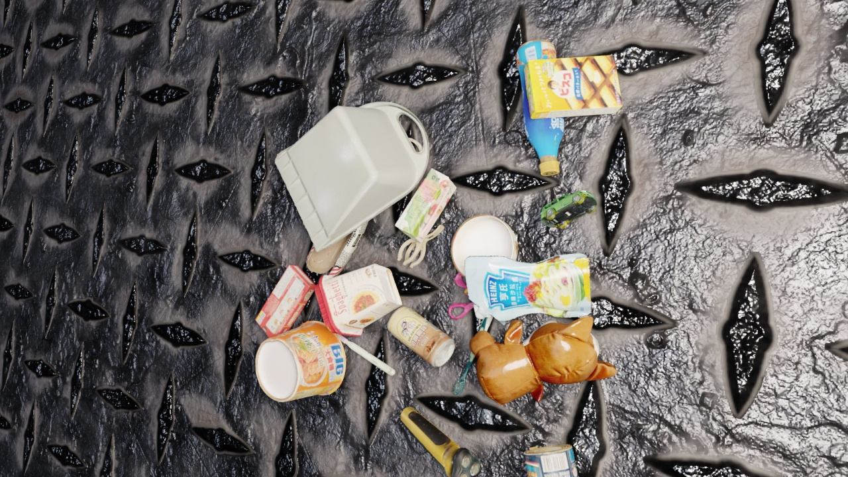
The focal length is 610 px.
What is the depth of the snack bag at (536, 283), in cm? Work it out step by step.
Endpoints: (467, 289), (590, 286)
Actual size ≈ 19.2 cm
Apparent size = sqrt((590 - 467)^2 + (289 - 286)^2) = 123 px
Distance = focal length * actual size / apparent size = 610 * 19.2 / 123 = 95.2 cm
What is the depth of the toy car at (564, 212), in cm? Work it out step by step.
Endpoints: (542, 222), (592, 195)
Actual size ≈ 9.0 cm
Apparent size = sqrt((592 - 542)^2 + (222 - 195)^2) = 57 px
Distance = focal length * actual size / apparent size = 610 * 9.0 / 57 = 96.3 cm
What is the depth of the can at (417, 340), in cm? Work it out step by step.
Endpoints: (391, 314), (450, 358)
Actual size ≈ 12.9 cm
Apparent size = sqrt((450 - 391)^2 + (358 - 314)^2) = 74 px
Distance = focal length * actual size / apparent size = 610 * 12.9 / 74 = 106.3 cm
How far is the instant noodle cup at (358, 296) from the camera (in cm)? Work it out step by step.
Endpoints: (321, 312), (398, 289)
Actual size ≈ 14.8 cm
Apparent size = sqrt((398 - 321)^2 + (312 - 289)^2) = 80 px
Distance = focal length * actual size / apparent size = 610 * 14.8 / 80 = 112.8 cm
